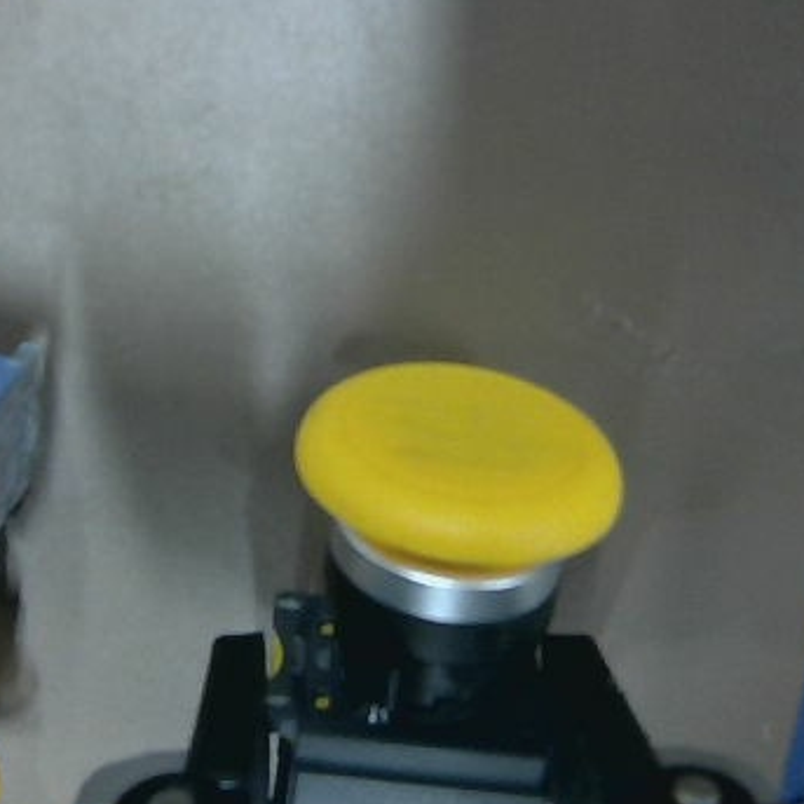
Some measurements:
(1) gripper aperture needed for the yellow cap at (458, 465)? Report lengths in mm. Reply in plain English.
Solution: Close to 38 mm.
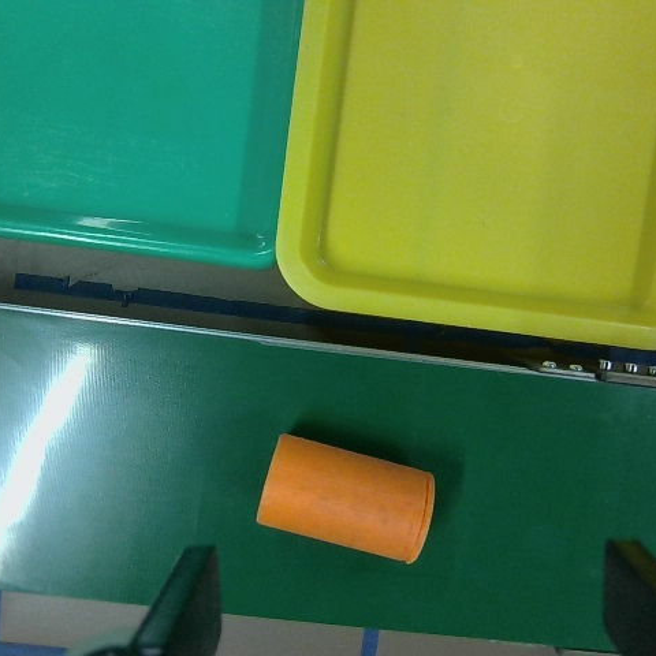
(2) gripper aperture needed for the plain orange cylinder at (334, 495)? Report lengths in mm. Reply in plain English.
Solution: Close to 45 mm.
